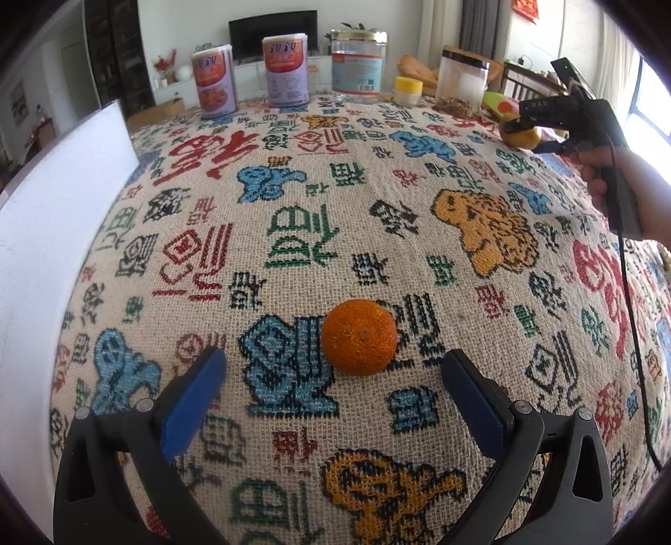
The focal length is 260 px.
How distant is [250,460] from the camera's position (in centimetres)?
8.3

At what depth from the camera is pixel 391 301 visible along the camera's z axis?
0.128 metres

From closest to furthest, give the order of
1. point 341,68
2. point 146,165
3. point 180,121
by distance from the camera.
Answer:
point 146,165, point 341,68, point 180,121

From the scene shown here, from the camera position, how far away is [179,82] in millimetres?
1690

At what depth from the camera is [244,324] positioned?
0.120m

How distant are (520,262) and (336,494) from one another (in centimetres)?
17.7

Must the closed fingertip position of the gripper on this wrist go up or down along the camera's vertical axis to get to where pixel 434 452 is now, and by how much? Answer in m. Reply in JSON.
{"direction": "down", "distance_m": 0.039}

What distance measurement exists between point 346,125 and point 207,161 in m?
0.160

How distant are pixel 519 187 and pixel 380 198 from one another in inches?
6.67

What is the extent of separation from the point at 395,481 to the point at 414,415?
0.099ft

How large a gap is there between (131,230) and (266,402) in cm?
17.7

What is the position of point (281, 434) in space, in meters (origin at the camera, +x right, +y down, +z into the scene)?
(-0.021, 0.064, 0.090)

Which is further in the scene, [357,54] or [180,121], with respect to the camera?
[180,121]

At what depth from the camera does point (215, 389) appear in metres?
0.092

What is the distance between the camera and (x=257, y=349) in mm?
112

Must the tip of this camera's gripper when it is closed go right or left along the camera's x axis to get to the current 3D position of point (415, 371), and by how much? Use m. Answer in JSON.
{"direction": "right", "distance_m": 0.038}

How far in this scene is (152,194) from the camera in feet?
0.632

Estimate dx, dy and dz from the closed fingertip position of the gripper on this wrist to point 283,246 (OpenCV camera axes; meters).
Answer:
(-0.028, -0.053, 0.020)

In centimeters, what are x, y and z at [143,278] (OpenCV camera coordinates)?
(-12.3, 0.1, 13.6)

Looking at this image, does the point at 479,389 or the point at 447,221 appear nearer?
the point at 479,389

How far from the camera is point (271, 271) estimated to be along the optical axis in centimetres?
13.9

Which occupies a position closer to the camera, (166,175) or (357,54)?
(166,175)

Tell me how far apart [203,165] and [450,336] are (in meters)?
0.252

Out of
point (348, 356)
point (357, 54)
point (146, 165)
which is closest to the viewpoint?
point (348, 356)

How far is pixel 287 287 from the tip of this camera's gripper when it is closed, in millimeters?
37

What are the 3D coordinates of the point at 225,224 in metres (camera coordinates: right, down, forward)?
(-0.072, -0.035, 0.162)

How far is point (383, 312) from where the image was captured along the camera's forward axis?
0.332ft
